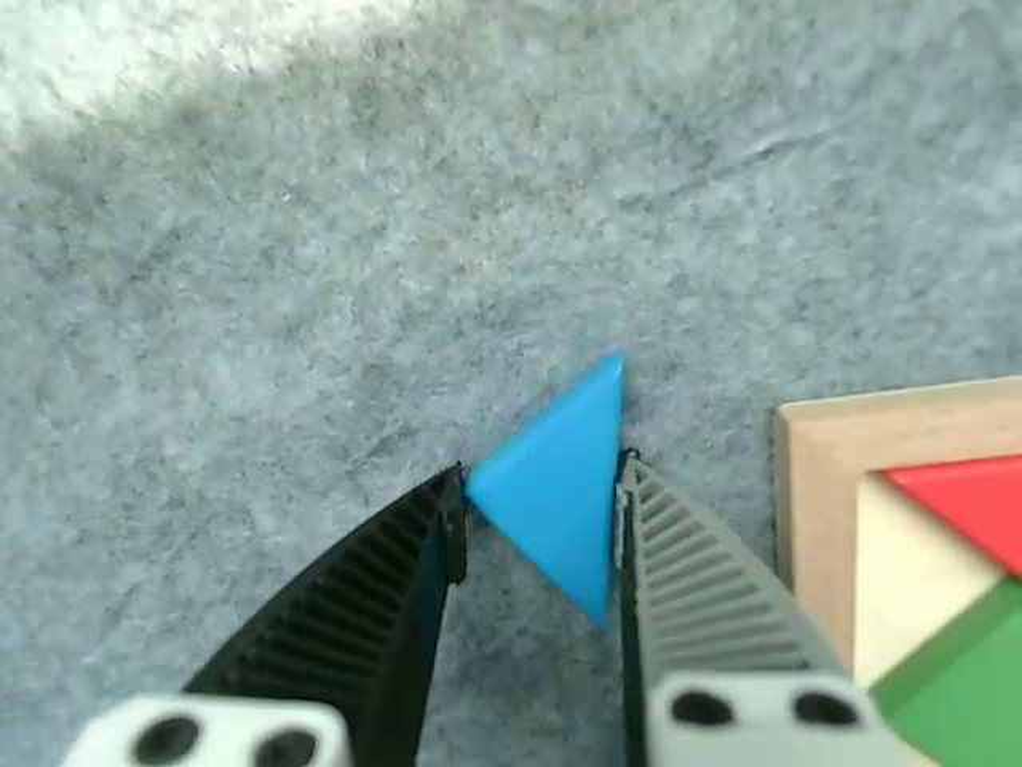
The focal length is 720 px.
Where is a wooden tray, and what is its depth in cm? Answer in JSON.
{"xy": [818, 497], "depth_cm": 11.4}
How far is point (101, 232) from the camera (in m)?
0.112
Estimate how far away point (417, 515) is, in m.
0.113
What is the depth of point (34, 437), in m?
0.124
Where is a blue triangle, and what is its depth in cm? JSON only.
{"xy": [558, 497], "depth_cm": 11.6}
